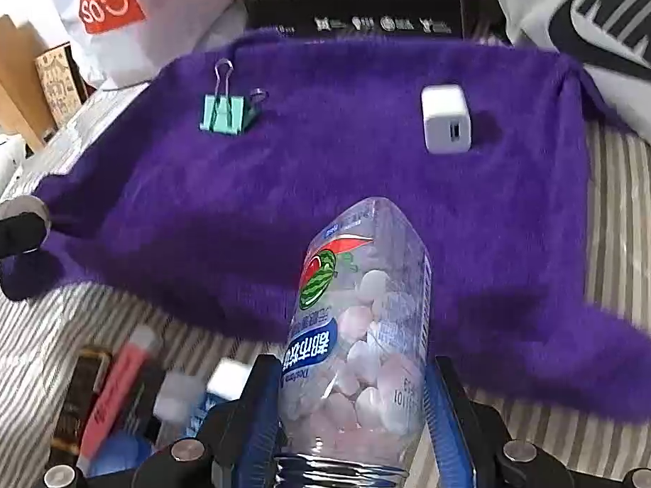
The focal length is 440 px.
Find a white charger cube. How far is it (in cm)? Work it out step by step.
Position in the image: (448, 121)
Edges: (422, 121), (470, 117)
Size in the image = sqrt((470 - 422)^2 + (121 - 117)^2) = 48 px
Physical size: about 2.7 cm
Depth = focal length * physical size / size in the image = 440 * 2.7 / 48 = 24.8 cm
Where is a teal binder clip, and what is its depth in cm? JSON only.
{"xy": [225, 112], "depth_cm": 29.9}
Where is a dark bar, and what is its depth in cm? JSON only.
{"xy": [84, 398], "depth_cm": 19.0}
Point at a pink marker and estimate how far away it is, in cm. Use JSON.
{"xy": [118, 384], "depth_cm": 19.1}
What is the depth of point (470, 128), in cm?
25.2
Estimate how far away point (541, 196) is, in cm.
21.1
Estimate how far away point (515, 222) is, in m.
0.207
